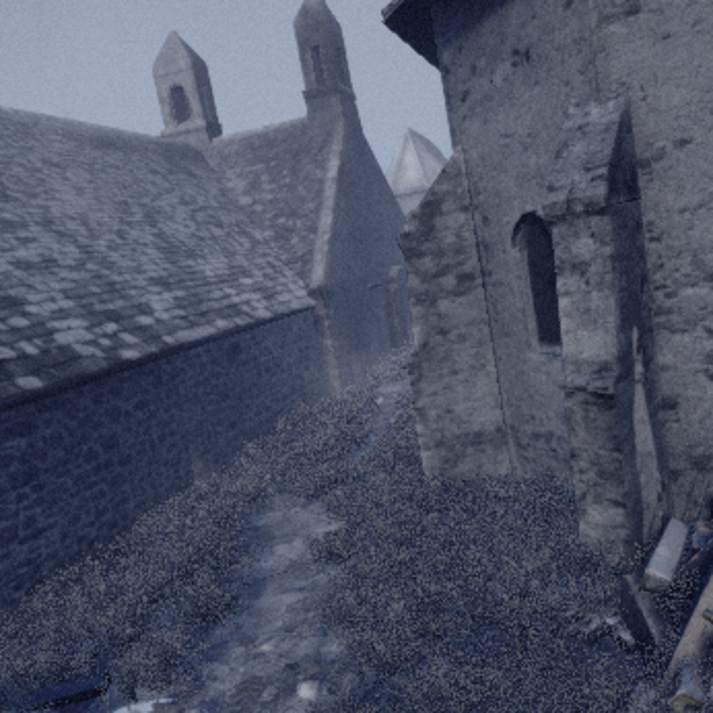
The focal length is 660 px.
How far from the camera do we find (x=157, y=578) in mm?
8755

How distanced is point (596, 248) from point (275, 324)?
10.9 meters

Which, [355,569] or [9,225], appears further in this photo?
[9,225]

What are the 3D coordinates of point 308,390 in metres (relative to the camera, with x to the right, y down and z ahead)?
(-1.20, 0.89, 17.61)

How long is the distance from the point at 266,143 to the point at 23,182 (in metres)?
10.9

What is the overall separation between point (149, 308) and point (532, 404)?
7.51 meters

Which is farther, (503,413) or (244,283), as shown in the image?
(244,283)

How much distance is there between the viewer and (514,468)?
406 inches

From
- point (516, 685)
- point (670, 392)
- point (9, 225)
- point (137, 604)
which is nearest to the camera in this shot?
point (516, 685)

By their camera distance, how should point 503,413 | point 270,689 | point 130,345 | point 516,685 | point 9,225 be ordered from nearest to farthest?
1. point 516,685
2. point 270,689
3. point 503,413
4. point 130,345
5. point 9,225

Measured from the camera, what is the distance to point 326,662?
21.4 feet

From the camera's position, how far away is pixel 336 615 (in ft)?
23.8

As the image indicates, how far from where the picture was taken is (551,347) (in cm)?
884

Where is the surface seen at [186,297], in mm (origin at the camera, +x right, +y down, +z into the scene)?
(-3457, -1222, 14187)

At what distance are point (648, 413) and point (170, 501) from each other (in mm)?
7891

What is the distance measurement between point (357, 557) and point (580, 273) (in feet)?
13.8

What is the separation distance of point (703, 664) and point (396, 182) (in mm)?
43431

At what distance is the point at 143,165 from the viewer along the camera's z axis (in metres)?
20.4

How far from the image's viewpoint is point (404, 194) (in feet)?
148

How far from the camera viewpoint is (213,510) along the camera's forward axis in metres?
10.7

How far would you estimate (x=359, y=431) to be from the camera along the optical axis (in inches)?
558

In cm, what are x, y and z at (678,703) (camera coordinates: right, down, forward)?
(229, 246, 444)
